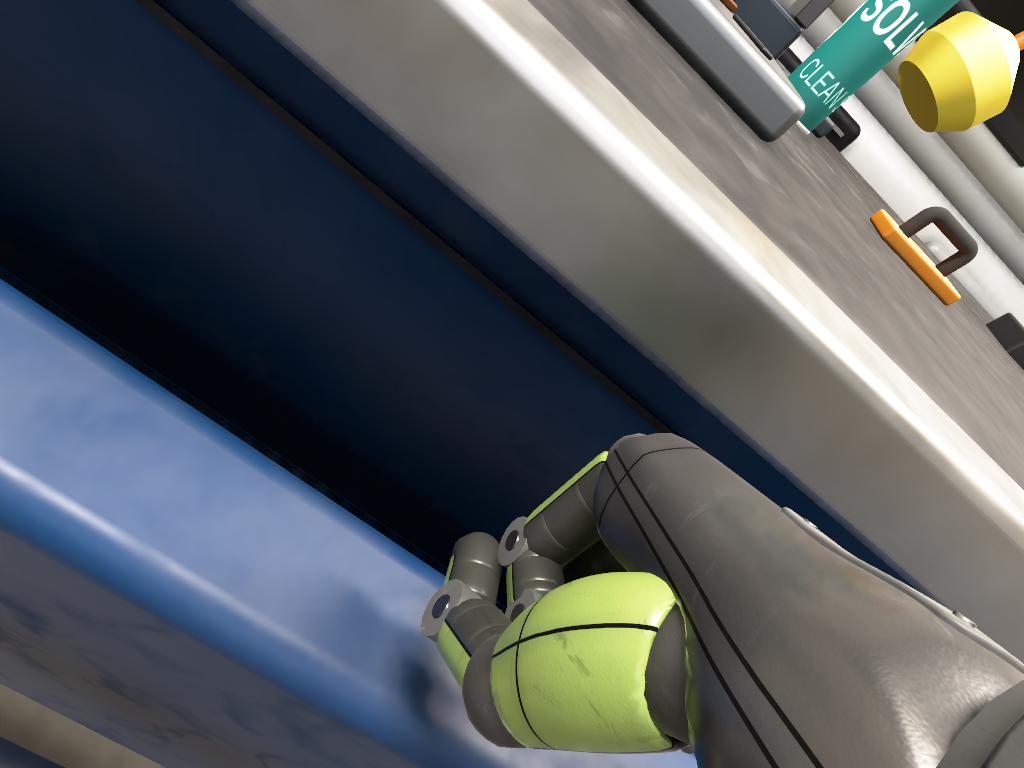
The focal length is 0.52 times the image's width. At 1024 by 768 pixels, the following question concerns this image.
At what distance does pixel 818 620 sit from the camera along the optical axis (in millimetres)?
71

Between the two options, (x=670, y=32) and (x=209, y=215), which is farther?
(x=209, y=215)

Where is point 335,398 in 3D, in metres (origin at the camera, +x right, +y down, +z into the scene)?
(-0.154, 0.013, 0.479)

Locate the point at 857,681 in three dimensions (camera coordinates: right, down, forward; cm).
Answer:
(4.0, 3.5, 6.4)

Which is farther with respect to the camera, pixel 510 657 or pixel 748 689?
pixel 510 657

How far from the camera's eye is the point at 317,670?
16.6 cm

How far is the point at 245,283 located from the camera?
0.426 metres

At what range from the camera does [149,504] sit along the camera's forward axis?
161mm

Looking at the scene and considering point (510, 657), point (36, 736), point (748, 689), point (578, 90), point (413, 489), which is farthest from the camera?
point (36, 736)

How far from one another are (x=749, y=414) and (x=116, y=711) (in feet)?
0.974

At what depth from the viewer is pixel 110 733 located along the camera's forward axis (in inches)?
10.92

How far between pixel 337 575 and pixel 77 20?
38.3 cm

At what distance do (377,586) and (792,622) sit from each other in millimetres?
148

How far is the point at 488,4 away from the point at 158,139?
1.067 ft

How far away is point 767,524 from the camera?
0.313 feet

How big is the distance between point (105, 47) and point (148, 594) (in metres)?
0.358

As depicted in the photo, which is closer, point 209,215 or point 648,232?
point 648,232

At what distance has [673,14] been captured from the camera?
32.0 centimetres

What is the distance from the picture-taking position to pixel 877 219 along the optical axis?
0.517m

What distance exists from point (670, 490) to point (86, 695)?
27.8 cm

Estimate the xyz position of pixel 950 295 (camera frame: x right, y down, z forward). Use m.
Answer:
(0.406, -0.082, 0.509)

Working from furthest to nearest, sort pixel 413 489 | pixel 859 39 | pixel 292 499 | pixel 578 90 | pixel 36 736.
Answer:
1. pixel 36 736
2. pixel 859 39
3. pixel 413 489
4. pixel 292 499
5. pixel 578 90

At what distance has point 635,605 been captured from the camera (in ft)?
0.303
